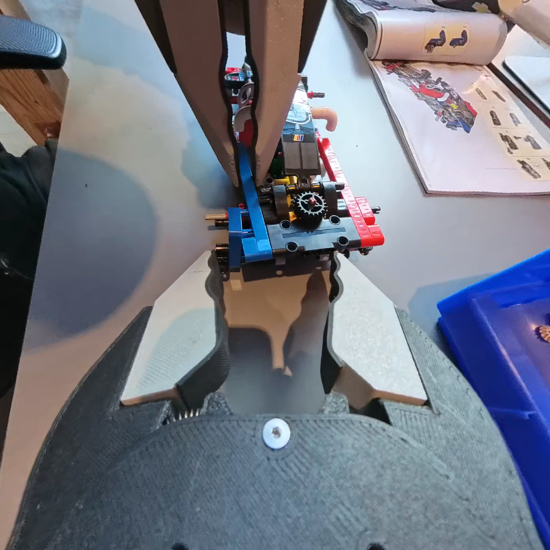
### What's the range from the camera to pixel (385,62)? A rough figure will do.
33 cm

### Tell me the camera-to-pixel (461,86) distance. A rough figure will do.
32 cm

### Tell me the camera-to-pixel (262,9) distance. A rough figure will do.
10 cm

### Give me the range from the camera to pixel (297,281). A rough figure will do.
18 cm

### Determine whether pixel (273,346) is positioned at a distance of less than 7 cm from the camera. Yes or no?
No

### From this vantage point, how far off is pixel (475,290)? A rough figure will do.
13 cm

